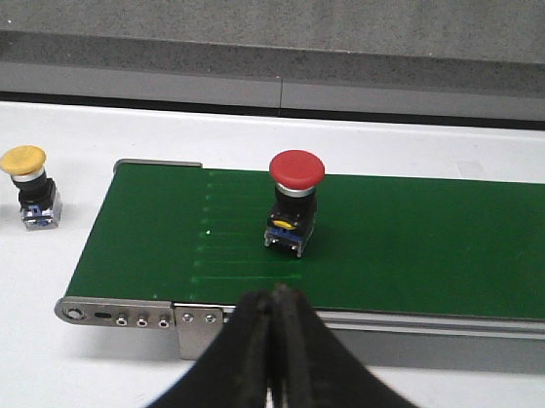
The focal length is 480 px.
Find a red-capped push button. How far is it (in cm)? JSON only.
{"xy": [296, 169], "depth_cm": 32.2}
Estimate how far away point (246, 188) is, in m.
0.42
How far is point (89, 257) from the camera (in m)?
0.35
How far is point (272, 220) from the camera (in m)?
0.34
